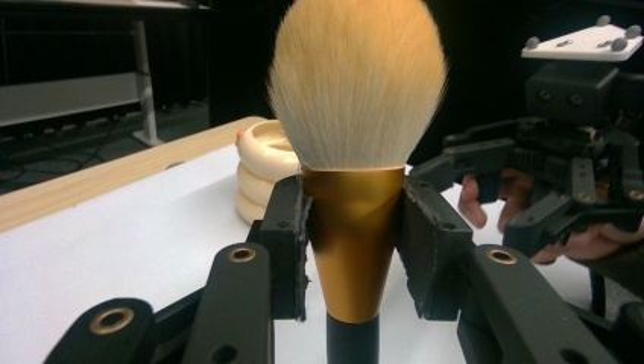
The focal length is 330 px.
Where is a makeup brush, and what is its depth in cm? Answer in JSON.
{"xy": [359, 67], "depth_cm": 7.6}
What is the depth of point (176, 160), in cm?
49.7
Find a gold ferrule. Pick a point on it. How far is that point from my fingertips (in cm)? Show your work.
Where the fingertips would meet: pixel (350, 204), depth: about 11.4 cm
Gold ferrule: pixel (354, 194), depth: about 8.4 cm
Ahead = object depth - fingertip depth = 8.4 - 11.4 = -3.0 cm
Right of the fingertips: about -0.1 cm
Down from the fingertips: about -0.4 cm
Straight-line distance = sqrt(ahead^2 + right^2 + down^2) = sqrt((-3.0)^2 + (-0.1)^2 + (-0.4)^2) = 3.0 cm
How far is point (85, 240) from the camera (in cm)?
31.2
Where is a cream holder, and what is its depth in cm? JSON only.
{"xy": [269, 163], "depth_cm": 31.3}
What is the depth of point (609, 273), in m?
0.255
